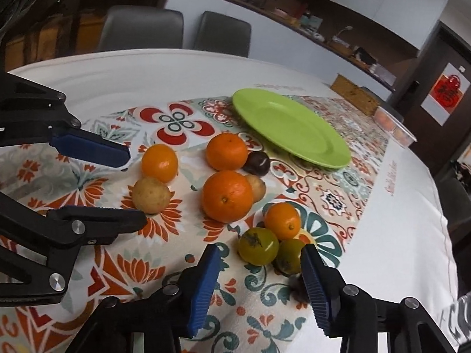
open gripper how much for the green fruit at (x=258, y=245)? 2.8 cm
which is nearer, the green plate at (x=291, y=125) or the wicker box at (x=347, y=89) the green plate
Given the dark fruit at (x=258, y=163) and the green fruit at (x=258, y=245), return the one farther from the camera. the dark fruit
